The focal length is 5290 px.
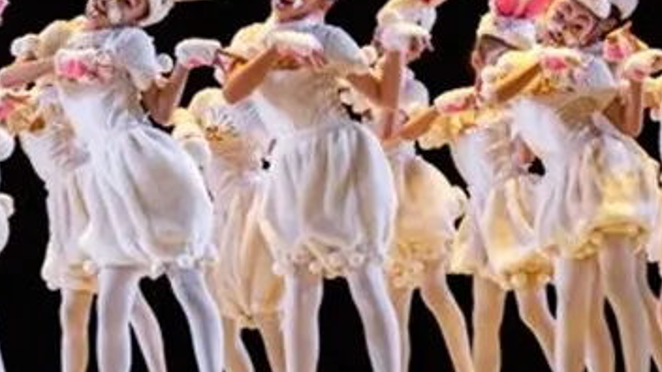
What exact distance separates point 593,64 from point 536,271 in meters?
1.30

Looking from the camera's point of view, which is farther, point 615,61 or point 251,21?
point 251,21

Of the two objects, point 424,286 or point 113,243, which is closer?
point 113,243

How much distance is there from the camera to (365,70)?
1482cm

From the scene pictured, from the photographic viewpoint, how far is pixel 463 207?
17423 millimetres

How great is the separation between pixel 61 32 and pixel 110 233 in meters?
1.67

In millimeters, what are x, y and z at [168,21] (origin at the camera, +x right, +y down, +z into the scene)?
(-664, -671, 21561)

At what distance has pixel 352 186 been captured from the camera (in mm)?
14944

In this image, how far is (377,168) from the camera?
1502cm

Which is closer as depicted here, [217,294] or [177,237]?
[177,237]

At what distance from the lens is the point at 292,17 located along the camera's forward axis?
14.9 m

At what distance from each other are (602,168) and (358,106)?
2.83 feet

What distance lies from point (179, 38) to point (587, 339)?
5500 millimetres

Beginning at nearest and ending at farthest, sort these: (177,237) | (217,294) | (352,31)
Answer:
(177,237)
(217,294)
(352,31)

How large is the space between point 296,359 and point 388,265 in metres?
2.17

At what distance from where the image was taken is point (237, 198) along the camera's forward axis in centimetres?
1719

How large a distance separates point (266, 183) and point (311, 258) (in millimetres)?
378

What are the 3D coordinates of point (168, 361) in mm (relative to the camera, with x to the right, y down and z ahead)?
(-676, 731, 21975)

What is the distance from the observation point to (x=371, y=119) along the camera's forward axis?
16927 millimetres

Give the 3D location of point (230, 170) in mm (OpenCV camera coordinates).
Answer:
(-329, -52, 17264)

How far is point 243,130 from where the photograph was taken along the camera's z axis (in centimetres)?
1715

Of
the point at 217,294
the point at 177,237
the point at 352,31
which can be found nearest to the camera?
the point at 177,237

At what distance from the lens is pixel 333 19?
2201 centimetres
